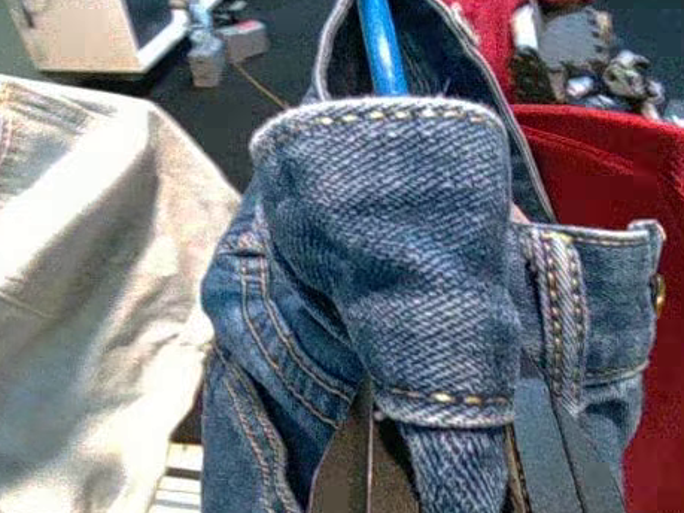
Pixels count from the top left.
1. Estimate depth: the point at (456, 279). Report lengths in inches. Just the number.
2.7
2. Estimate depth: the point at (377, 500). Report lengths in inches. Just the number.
2.6
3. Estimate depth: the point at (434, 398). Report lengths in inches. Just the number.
2.6
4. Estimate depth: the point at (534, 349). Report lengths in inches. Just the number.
4.3
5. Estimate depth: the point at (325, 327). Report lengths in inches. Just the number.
4.1
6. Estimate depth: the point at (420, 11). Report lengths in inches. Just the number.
5.1
